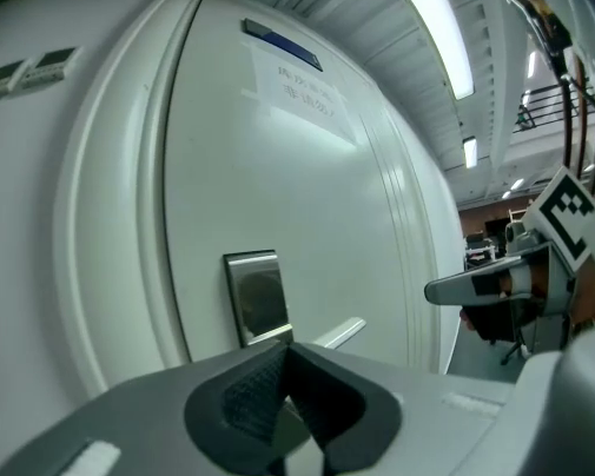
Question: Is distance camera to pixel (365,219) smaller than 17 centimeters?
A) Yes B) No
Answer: B

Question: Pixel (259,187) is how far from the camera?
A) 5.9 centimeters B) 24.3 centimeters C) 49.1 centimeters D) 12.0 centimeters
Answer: B

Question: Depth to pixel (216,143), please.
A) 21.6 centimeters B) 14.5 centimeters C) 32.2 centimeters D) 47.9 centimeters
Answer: A

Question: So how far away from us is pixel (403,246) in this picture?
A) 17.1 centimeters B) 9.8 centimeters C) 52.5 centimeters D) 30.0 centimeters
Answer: C

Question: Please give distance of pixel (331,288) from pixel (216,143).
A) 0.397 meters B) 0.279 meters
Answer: B

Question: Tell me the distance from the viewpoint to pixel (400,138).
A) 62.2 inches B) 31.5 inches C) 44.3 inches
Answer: B

